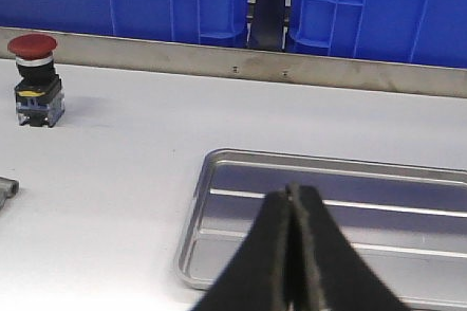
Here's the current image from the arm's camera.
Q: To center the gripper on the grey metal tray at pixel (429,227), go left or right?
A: Right
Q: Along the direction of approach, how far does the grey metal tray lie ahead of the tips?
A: 23.3 centimetres
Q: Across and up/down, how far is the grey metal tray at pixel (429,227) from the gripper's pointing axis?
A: Right 10.6 centimetres and down 16.6 centimetres
